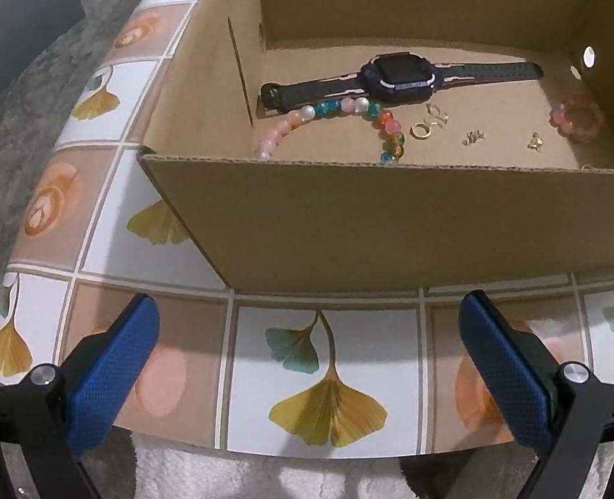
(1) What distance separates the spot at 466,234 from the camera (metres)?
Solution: 0.125
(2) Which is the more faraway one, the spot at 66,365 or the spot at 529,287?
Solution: spot at 529,287
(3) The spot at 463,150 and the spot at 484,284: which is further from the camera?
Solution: spot at 463,150
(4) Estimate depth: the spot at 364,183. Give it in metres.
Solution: 0.095
